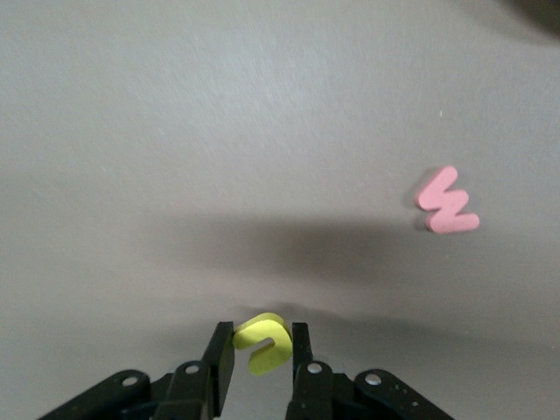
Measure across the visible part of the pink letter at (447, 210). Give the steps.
Real size ≈ 3.3 cm
Endpoints: (431, 176), (457, 232)
Apparent size = √((457 − 431)² + (232 − 176)²) = 62 px
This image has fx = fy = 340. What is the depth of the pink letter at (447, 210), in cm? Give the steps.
Distance from the camera = focal length × real size ÷ apparent size = 340 × 3.3 ÷ 62 = 18.1 cm
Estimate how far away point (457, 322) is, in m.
0.191
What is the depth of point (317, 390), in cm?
10.3
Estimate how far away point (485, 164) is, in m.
0.177
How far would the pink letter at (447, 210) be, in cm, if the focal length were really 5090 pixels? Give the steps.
Distance from the camera = focal length × real size ÷ apparent size = 5090 × 3.3 ÷ 62 = 270.9 cm
